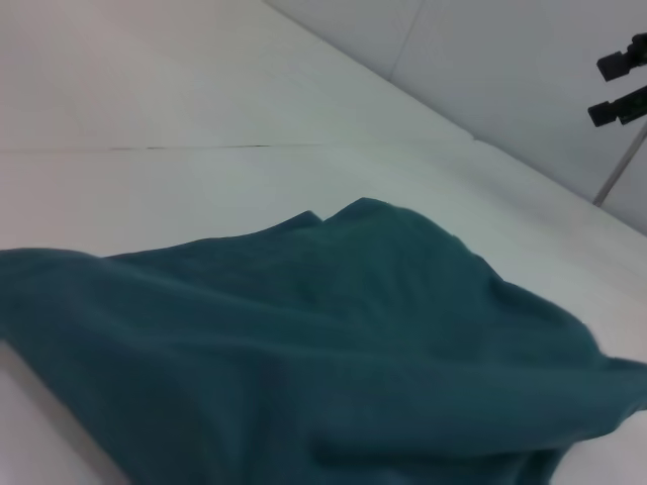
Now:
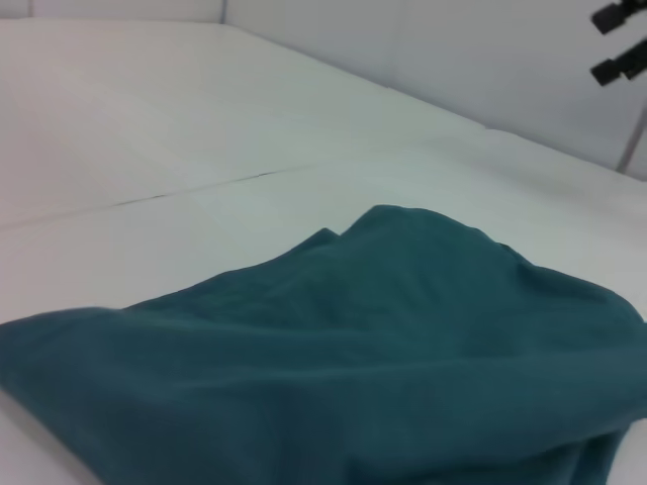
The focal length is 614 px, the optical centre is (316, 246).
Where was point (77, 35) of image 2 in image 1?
out of view
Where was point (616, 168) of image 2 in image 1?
[593, 200]
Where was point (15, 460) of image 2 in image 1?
out of view
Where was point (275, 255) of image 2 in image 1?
[259, 230]
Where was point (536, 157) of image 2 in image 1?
[519, 177]
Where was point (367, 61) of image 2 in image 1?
[371, 55]
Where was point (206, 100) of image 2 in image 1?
[208, 66]
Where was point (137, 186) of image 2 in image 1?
[131, 139]
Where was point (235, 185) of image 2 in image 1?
[227, 155]
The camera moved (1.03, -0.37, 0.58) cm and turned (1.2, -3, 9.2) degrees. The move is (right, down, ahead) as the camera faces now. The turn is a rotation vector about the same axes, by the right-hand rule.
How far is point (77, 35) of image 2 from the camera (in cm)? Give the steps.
Same point in image 1: out of view, so can't triangulate
Depth by eye: about 86.8 cm
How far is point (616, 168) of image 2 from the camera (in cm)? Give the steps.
Same point in image 1: (593, 200)
Lens distortion: small
Without the rotation = (593, 200) rotated by (-1.2, 3, -9.2) degrees = (622, 165)
Parallax in x = 622 - 616 = 6 px, too small to triangulate
Depth by eye: about 81.0 cm
